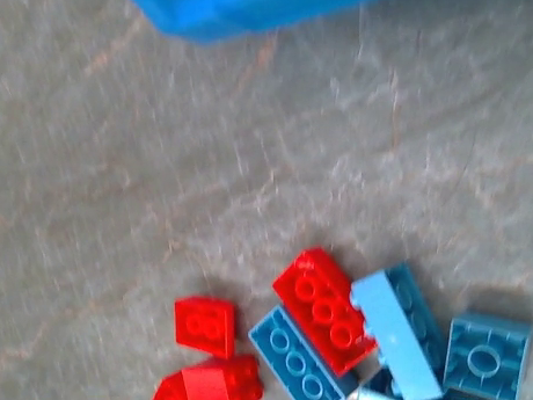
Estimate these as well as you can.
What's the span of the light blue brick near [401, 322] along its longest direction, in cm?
My estimate is 6.3 centimeters.

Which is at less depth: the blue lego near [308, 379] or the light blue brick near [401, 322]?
The light blue brick is closer.

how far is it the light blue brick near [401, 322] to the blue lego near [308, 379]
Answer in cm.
Around 7.4 centimeters.

